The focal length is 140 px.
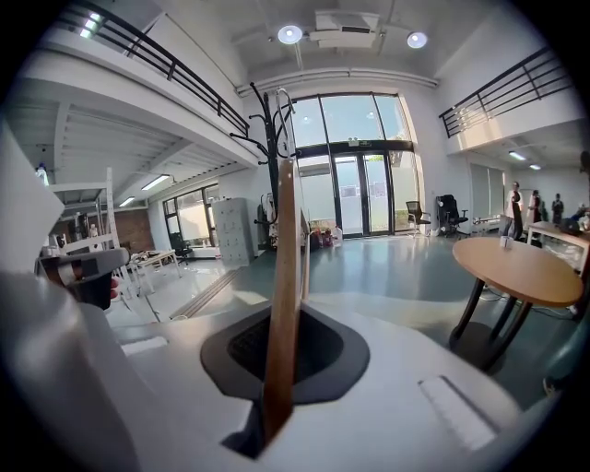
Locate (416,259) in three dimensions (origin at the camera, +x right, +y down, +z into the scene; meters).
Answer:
(2.139, 0.488, 1.961)

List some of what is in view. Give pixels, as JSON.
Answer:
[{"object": "rack", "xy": [268, 138]}, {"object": "hanger", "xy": [283, 277]}]

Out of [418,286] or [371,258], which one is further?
[371,258]

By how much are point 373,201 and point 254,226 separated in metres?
3.33

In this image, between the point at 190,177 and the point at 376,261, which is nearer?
the point at 376,261

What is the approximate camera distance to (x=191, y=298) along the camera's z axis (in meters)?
1.97

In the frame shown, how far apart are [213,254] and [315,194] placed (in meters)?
3.67

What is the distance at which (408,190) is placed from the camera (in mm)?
3204

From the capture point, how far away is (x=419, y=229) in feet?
10.55

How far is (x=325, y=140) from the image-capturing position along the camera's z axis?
3.29 m

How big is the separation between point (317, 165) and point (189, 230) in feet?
15.80

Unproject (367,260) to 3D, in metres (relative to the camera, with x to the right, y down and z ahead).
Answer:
(1.332, 0.523, 2.341)

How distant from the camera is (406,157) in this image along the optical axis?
303.3 centimetres

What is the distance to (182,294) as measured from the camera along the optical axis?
82.96 inches

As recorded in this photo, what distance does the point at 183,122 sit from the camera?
1163 millimetres

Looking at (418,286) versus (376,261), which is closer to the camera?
(418,286)

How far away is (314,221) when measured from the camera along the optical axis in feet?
12.21

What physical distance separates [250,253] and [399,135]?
5.31 meters
